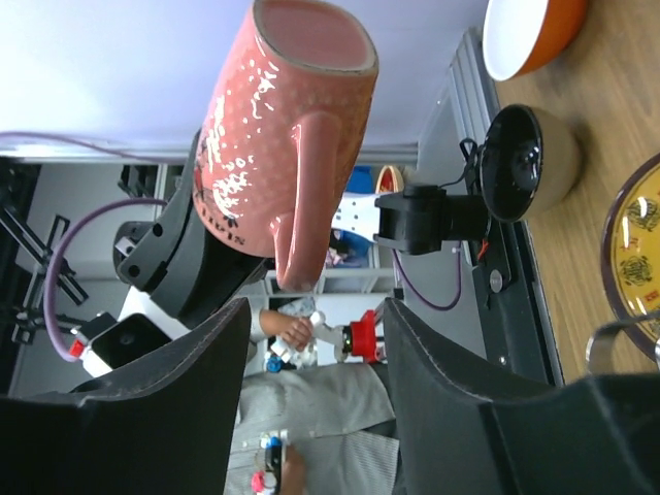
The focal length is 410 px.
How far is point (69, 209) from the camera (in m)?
2.679
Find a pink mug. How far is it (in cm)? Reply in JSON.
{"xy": [283, 134], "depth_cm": 13.5}
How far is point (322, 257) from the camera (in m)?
0.142
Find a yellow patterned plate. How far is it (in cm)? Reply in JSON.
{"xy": [631, 237], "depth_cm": 30.8}
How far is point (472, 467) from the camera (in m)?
0.059
